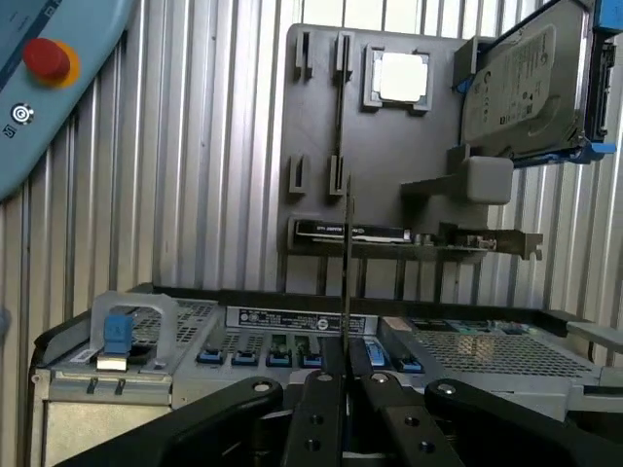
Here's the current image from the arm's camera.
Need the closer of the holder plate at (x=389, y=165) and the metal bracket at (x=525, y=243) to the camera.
That would be the metal bracket.

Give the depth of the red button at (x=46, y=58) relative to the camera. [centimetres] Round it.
Approximately 29 centimetres.

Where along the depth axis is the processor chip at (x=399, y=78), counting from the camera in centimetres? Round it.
35 centimetres from the camera.

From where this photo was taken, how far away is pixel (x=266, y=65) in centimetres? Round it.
I'd estimate 36 centimetres.

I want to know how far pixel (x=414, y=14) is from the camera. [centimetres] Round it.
Somewhere near 37 centimetres.

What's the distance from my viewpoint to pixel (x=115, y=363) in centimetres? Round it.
Looks like 21 centimetres.

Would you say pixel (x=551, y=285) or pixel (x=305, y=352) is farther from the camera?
Pixel (x=551, y=285), I'd say.

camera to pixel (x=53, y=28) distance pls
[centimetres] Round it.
31 centimetres.

